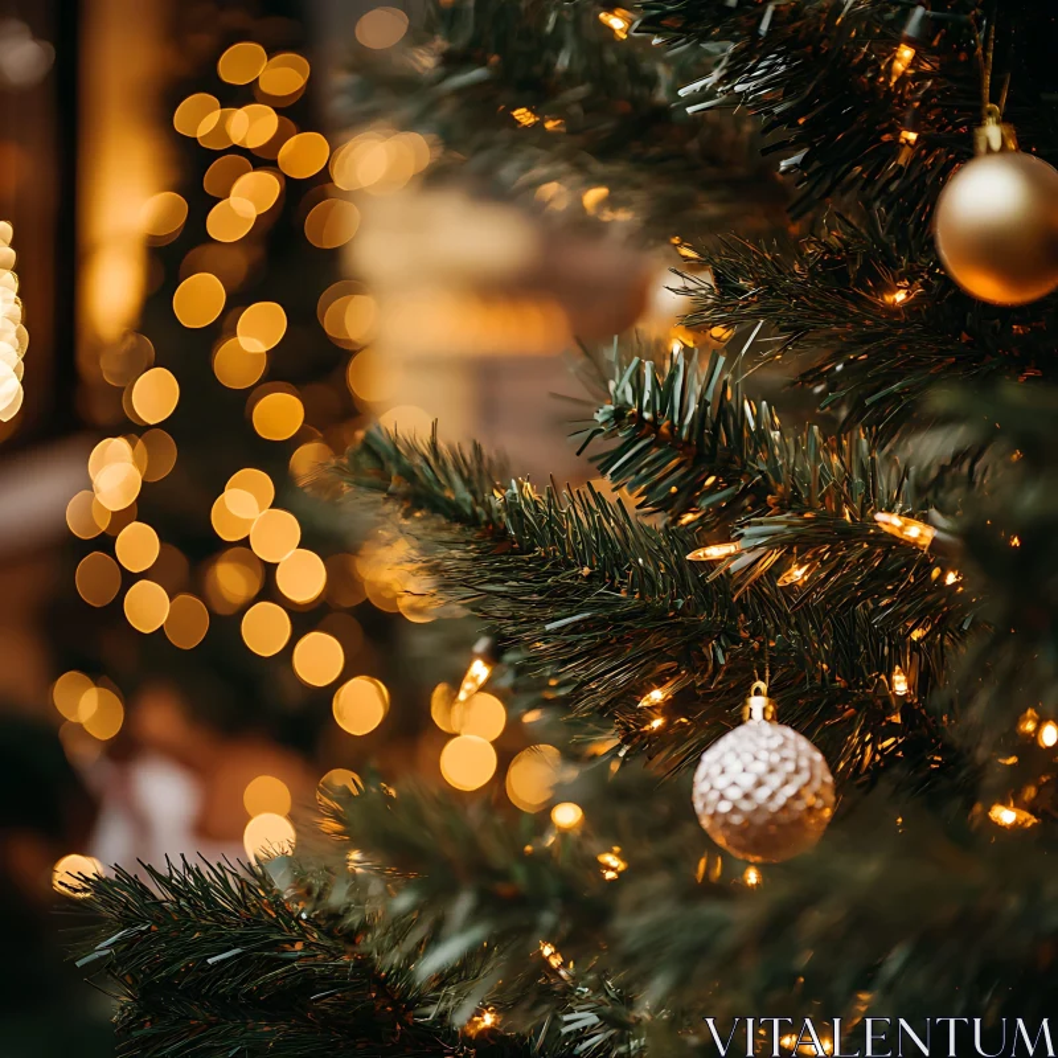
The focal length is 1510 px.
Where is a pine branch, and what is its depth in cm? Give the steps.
Pixel: (673, 611)
Opposite edges: (345, 474), (927, 685)
Span in pixels = √((927 - 345)² + (685 - 474)²) = 619 px
Actual span ≈ 27.7 cm
Depth = focal length × actual span / span in pixels = 1510 × 27.7 / 619 = 67.6 cm
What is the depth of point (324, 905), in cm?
63.7
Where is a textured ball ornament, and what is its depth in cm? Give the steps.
Pixel: (763, 788)
Opposite edges: (754, 685), (775, 862)
Span in pixels = √((775 - 754)² + (862 - 685)²) = 178 px
Actual span ≈ 7.2 cm
Depth = focal length × actual span / span in pixels = 1510 × 7.2 / 178 = 61.1 cm
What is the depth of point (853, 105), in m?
0.638
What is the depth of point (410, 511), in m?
0.729
